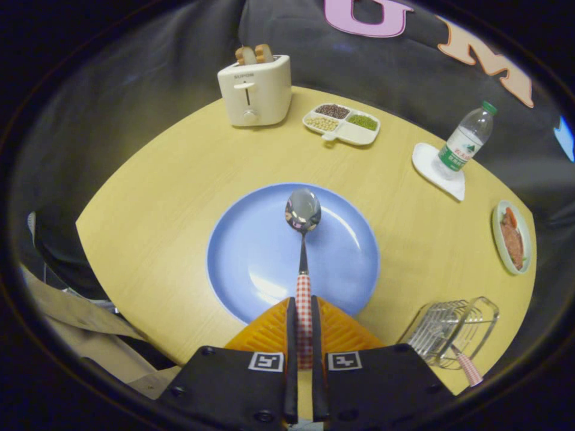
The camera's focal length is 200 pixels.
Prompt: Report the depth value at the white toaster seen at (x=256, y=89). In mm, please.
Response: 288

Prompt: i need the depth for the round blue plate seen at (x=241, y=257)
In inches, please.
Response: 9.5

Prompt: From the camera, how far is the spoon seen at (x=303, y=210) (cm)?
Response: 20.6

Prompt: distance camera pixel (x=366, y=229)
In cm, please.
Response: 23.6

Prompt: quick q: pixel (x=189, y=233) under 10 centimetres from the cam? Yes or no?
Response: No

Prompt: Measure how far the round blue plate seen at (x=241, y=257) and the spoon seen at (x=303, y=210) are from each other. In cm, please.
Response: 10.5

